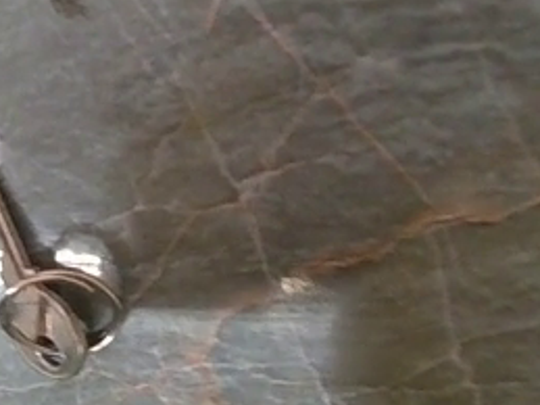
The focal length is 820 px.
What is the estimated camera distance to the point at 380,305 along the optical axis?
0.098 meters

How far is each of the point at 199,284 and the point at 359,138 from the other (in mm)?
28

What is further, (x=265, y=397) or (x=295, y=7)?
(x=265, y=397)

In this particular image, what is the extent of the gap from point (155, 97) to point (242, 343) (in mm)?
33

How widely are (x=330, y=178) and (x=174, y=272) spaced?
0.024 meters

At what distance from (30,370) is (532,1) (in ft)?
0.262

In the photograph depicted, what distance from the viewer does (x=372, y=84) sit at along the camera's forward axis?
0.288 ft

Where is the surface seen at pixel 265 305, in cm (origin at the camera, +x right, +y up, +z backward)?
(-0.1, -1.2, -10.1)

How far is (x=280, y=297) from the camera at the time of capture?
0.101 meters

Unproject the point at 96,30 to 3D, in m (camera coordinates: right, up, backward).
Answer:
(-0.020, 0.020, -0.091)

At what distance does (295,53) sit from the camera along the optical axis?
88 mm

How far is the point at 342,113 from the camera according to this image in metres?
0.090

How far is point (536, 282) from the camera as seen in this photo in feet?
0.306

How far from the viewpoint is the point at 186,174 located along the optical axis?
9.7 centimetres

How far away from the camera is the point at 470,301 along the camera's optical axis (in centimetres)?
9.6

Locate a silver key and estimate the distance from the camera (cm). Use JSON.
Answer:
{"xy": [42, 289], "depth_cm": 10.5}
